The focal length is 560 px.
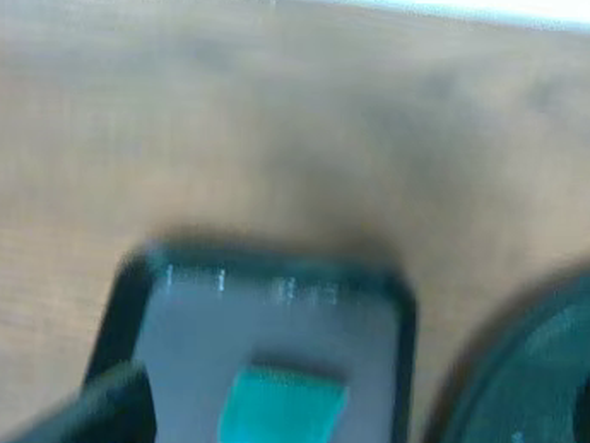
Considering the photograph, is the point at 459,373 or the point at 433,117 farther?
the point at 433,117

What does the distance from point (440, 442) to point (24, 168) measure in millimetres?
360

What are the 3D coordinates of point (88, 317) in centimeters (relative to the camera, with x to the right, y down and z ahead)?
(-13.7, 6.4, 39.4)

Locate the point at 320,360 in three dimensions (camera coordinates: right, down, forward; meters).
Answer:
(0.018, 0.090, 0.365)

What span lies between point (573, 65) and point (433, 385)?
29.4cm

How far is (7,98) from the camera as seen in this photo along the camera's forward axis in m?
0.477

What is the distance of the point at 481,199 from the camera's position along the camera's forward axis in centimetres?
40.1

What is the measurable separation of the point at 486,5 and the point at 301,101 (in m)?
0.190

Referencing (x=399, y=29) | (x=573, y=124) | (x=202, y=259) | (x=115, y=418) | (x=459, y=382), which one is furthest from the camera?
(x=399, y=29)

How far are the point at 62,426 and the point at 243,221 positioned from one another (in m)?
0.339

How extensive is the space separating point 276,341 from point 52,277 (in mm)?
164

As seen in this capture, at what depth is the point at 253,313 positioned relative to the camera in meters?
0.383

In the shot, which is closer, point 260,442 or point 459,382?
point 260,442

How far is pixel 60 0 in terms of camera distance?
0.517 metres

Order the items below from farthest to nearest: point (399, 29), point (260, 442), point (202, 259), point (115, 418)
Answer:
point (399, 29) > point (202, 259) > point (260, 442) > point (115, 418)

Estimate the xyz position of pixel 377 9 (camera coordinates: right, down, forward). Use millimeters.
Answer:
(73, -189, 484)

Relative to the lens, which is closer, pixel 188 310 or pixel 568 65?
pixel 188 310

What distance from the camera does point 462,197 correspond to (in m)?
0.404

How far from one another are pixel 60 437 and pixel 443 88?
0.424 metres

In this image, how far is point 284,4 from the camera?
0.495 meters

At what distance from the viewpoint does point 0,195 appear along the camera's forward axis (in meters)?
0.440

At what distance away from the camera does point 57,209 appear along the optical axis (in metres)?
0.430

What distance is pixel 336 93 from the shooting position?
452 mm
